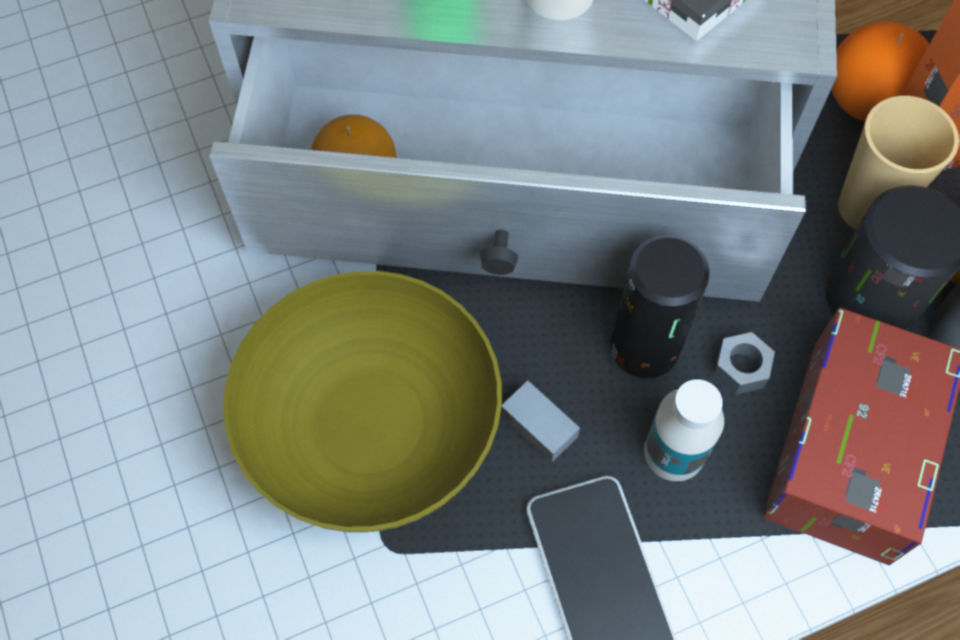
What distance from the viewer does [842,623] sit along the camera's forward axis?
1556 millimetres

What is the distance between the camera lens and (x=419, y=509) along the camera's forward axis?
77.8 centimetres

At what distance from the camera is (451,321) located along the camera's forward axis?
83.0cm

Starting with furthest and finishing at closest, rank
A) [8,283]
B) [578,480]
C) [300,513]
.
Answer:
[8,283] > [578,480] > [300,513]

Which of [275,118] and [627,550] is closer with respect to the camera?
[627,550]

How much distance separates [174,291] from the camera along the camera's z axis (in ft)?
2.917

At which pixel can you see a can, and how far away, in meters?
(898, 256), 0.774 meters

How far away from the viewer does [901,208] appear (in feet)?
2.593

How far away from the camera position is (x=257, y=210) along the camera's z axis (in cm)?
82.5

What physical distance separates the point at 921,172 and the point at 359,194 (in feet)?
1.317

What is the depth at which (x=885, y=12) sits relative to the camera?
200.5 centimetres

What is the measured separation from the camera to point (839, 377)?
0.783m

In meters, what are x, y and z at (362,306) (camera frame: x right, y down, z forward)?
(-0.088, -0.010, 0.848)

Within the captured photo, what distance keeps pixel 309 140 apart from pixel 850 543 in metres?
0.521

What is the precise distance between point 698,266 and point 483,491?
22.6 cm

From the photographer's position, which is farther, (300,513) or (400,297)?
(400,297)

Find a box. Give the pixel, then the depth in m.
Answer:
(867, 438), 0.764 m

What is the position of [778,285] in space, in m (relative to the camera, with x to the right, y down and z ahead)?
(0.235, -0.027, 0.888)

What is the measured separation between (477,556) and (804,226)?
37.6cm
